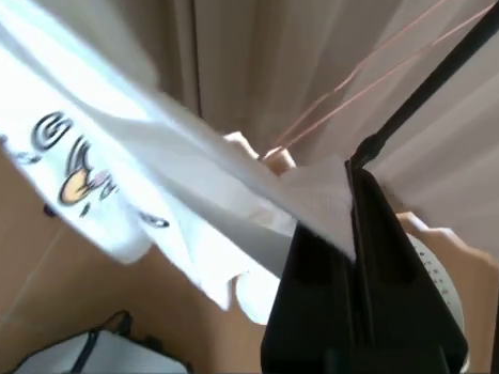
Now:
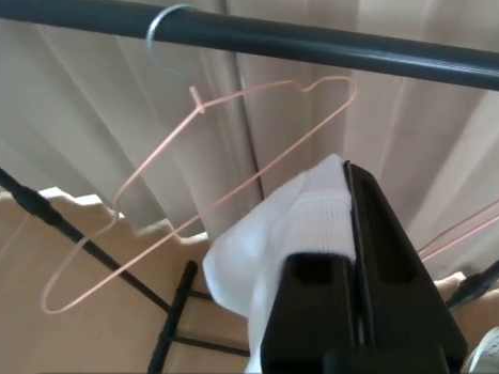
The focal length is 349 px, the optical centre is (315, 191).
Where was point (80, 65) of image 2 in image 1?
out of view
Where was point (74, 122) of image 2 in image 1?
out of view
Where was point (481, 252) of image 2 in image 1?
[393, 165]
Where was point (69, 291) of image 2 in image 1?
out of view
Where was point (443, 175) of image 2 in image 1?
[374, 65]
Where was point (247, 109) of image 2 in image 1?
out of view
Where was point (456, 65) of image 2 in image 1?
out of view
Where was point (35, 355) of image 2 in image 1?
out of view
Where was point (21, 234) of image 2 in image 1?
out of view
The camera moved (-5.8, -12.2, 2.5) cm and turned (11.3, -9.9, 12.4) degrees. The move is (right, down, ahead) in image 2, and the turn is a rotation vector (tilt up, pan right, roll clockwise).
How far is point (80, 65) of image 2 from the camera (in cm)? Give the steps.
Same point in image 1: out of view, so can't triangulate
Depth ≈ 65.6 cm
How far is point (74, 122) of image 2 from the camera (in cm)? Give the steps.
Same point in image 1: out of view, so can't triangulate
Depth ≈ 84.9 cm
